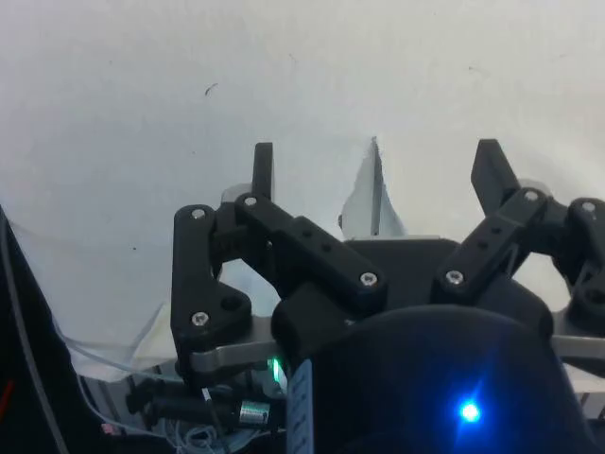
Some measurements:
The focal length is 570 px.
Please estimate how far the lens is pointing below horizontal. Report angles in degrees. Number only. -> 50
